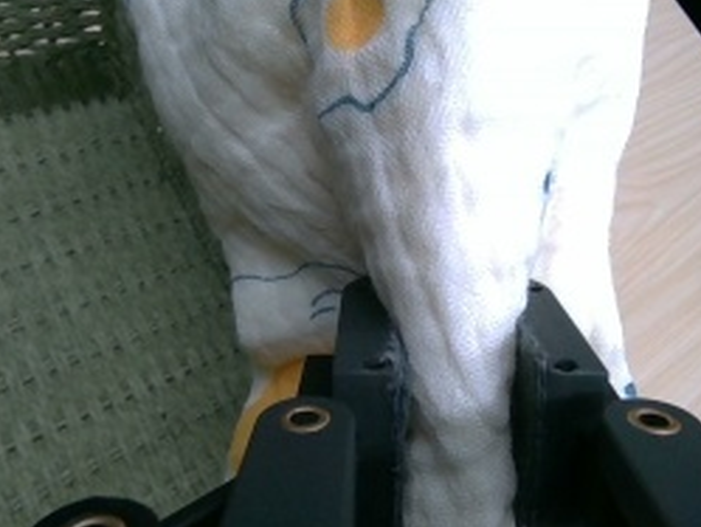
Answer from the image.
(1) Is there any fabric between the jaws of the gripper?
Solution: Yes, a section of white fabric lies between the jaws.
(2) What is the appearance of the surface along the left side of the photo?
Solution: It is a green surface with a woven texture.
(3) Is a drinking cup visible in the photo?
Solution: No, there is no cup.
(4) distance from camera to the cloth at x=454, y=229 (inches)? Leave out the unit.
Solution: 3.2
